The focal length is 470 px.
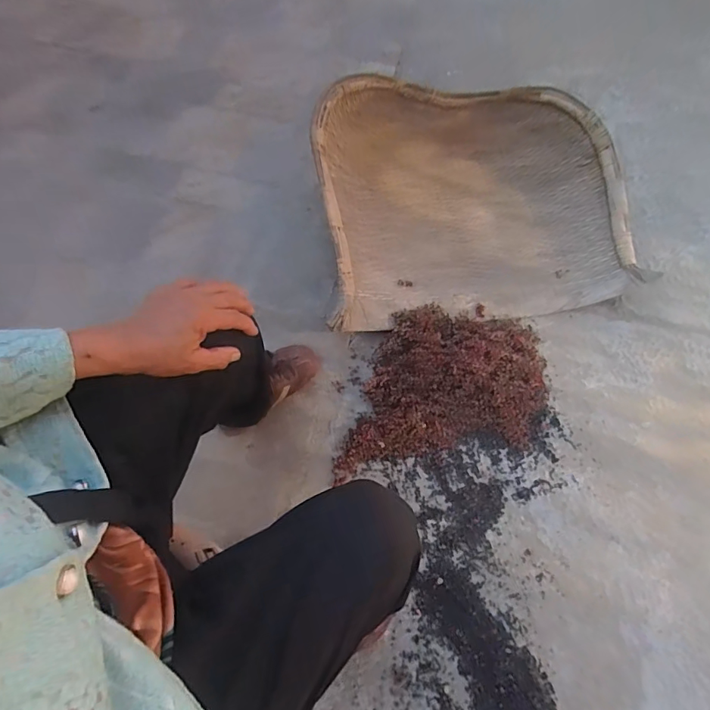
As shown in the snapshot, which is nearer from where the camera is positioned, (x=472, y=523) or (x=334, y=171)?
(x=472, y=523)

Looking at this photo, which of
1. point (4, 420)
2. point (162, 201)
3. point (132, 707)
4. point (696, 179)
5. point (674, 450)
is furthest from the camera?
point (696, 179)

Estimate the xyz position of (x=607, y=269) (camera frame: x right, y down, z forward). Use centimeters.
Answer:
(53.7, -18.3, 99.8)

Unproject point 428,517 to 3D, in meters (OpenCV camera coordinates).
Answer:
(0.129, 0.286, 0.829)

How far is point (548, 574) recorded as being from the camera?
802 millimetres

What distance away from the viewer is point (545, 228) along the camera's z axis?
105.9 centimetres

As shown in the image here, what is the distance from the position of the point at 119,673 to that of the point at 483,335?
764mm

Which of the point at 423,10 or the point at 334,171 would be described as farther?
the point at 423,10

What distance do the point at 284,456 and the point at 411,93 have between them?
2.524ft

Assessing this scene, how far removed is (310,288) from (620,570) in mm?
770

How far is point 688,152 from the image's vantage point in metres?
1.22

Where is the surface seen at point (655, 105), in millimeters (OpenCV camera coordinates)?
(801, -665, 1253)

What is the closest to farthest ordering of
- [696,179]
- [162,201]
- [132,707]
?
[132,707] < [162,201] < [696,179]

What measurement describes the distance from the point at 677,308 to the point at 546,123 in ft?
1.63

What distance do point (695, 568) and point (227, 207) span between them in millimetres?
1119

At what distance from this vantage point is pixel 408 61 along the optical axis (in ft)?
3.88

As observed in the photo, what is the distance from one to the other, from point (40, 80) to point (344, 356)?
925 mm

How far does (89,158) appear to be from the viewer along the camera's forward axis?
1028 mm

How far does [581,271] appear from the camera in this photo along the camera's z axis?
1.02 m

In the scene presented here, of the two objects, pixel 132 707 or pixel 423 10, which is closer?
pixel 132 707

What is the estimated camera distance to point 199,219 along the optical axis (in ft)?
3.25

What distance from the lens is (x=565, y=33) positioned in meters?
1.25

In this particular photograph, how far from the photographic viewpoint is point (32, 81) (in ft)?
3.36
